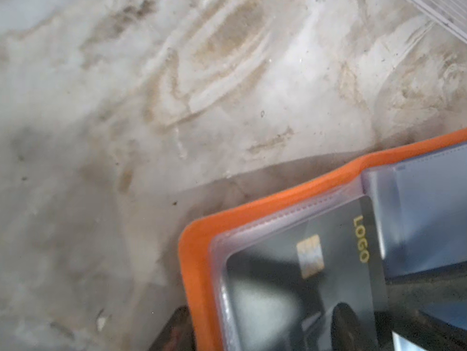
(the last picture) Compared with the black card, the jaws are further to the left in the image.
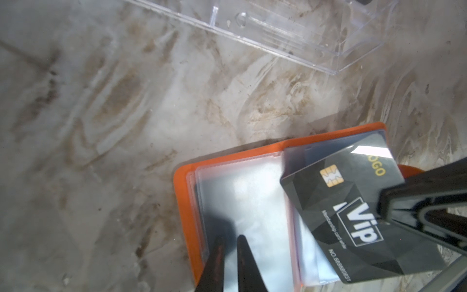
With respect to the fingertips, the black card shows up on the right side of the frame.
